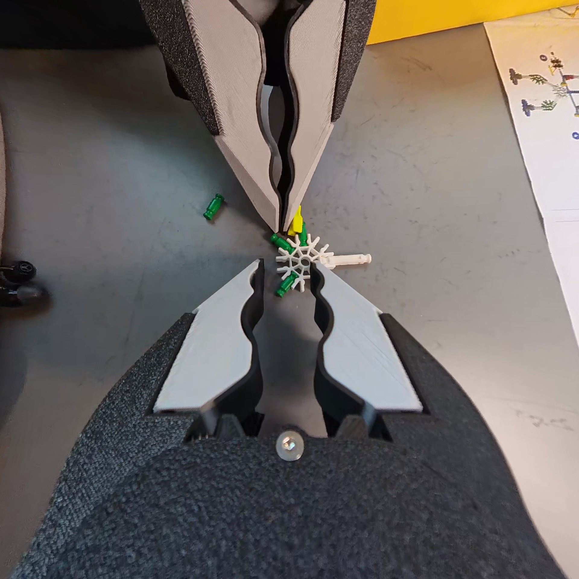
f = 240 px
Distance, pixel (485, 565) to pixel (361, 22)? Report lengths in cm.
Approximately 16.7 cm.
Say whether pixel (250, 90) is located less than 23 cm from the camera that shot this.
Yep.
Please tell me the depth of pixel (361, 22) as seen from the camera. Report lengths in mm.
Approximately 102 mm.
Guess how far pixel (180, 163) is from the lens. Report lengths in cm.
Approximately 16.9 cm.
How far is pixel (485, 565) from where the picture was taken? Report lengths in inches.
Approximately 1.5 in.
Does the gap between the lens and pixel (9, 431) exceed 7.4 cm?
Yep.
